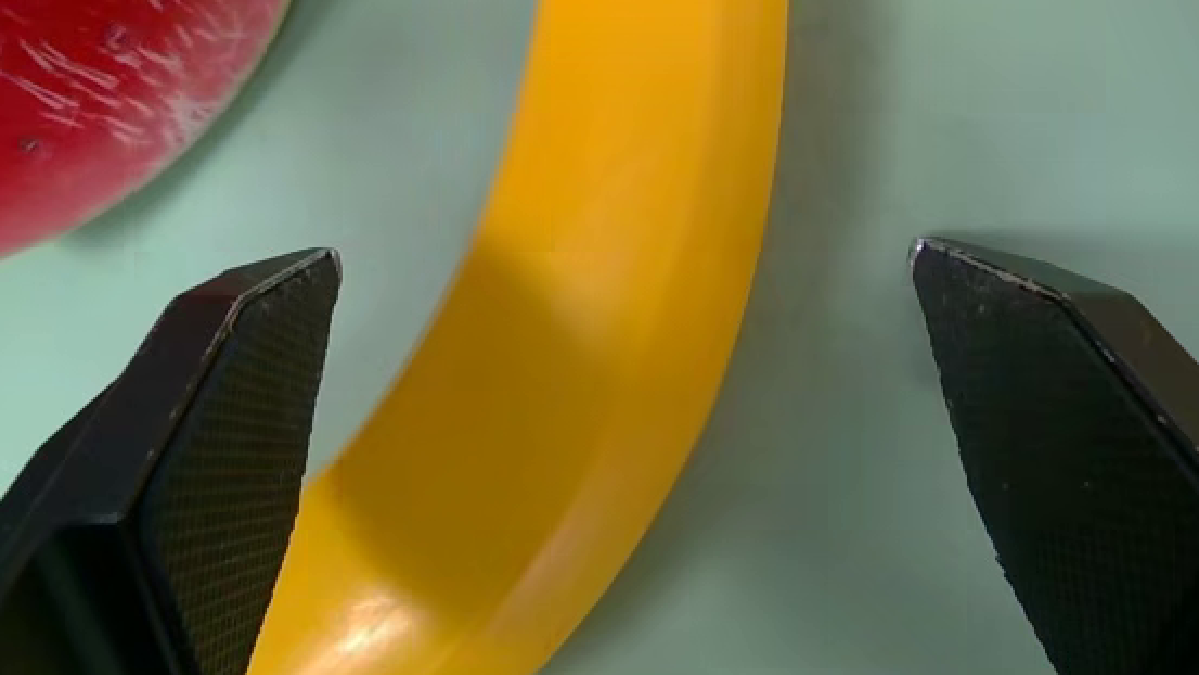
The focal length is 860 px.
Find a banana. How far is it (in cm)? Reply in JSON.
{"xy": [475, 584], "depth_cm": 9.4}
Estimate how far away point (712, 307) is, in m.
0.096
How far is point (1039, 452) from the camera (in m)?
0.076
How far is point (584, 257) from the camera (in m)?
0.097
